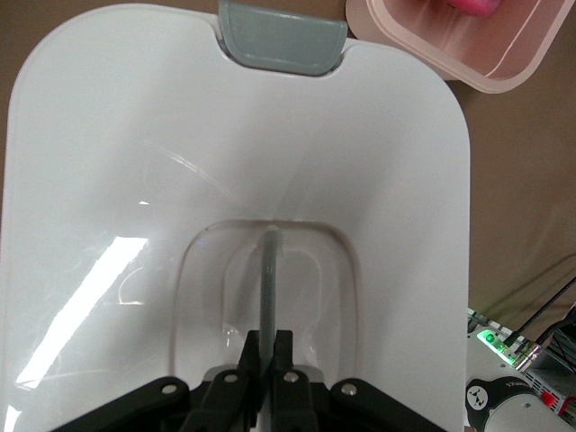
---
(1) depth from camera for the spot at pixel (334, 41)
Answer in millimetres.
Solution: 161 millimeters
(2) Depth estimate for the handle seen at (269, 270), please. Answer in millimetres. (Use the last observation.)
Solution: 160 millimeters
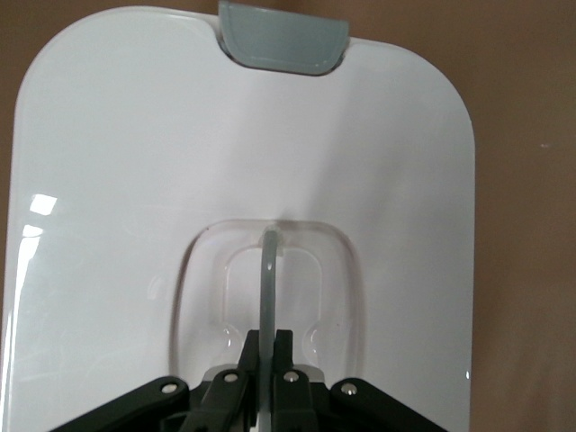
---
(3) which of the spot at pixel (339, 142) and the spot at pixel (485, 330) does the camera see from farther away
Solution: the spot at pixel (485, 330)
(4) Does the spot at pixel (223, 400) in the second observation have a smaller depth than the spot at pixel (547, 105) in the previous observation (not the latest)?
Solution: yes
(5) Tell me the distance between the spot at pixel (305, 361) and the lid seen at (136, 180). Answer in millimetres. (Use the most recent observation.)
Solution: 134 millimeters
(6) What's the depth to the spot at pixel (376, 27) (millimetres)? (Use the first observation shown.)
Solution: 364 millimeters
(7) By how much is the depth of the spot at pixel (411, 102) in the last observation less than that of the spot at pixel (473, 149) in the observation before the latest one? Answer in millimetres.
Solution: 374 millimeters
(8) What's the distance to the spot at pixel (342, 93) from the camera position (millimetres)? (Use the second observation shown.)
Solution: 191 millimeters
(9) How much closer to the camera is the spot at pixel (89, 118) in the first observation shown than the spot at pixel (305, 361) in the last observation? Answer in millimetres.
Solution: 45 millimeters
